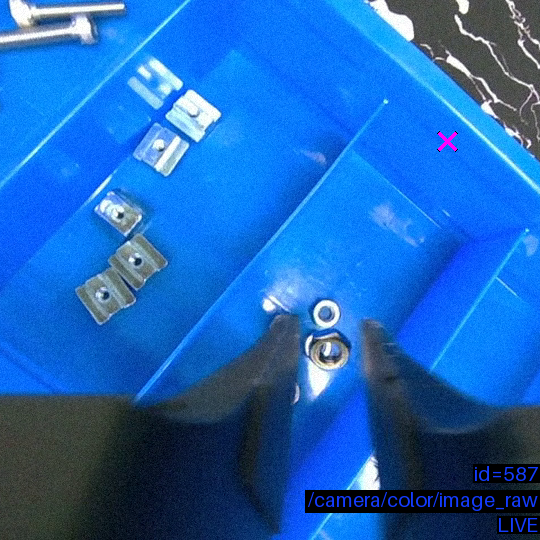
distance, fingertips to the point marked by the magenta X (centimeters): 8.9
